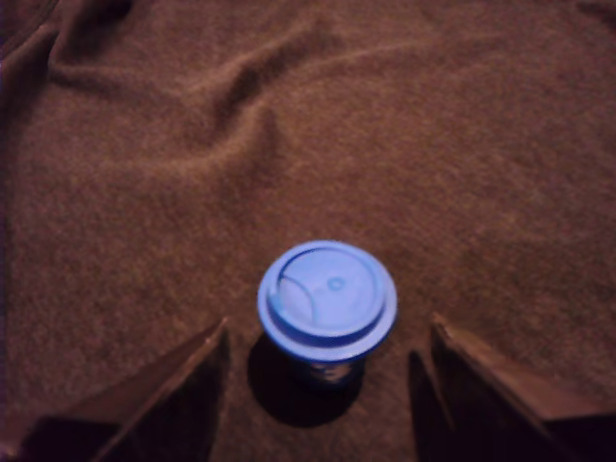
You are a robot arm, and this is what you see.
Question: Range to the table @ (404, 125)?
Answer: 21.8 cm

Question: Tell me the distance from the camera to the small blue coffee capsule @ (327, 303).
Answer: 10.8 cm

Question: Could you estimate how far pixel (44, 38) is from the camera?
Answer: 25.5 cm

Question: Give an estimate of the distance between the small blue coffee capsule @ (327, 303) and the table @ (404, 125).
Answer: 13.7 cm

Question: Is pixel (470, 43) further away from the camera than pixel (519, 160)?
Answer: yes

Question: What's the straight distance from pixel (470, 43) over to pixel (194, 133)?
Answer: 17.4 cm

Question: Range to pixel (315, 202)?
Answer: 18.5 cm

